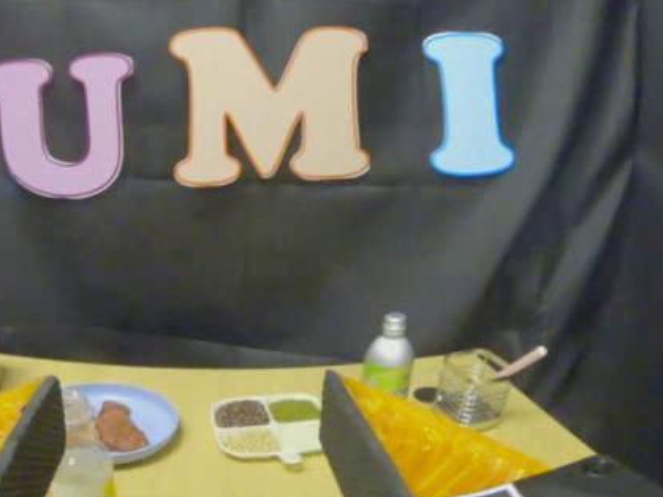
How far does the blue plate near (149,415) lie from the point of view of this shot? Round it. Reply in plain English. Answer: Close to 61 centimetres.
At what distance from the camera does the white divided dish near (269,429) appear? Round it. Reply in plain English. Answer: It's roughly 62 centimetres from the lens.
Depth to the spot at (500,197), please. Round it. Reply in plain English. Answer: About 92 centimetres.
Relative to the spot at (391,428), how far back does the spot at (447,203) sit? Round it. Reply in plain English. Answer: Depth difference is 80 centimetres.
